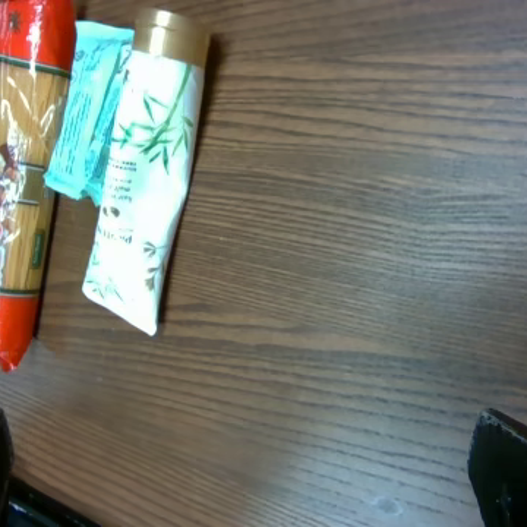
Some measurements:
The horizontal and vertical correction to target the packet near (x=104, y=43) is 99 millimetres left and 73 millimetres up.
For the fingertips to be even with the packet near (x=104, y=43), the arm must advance 305 millimetres.
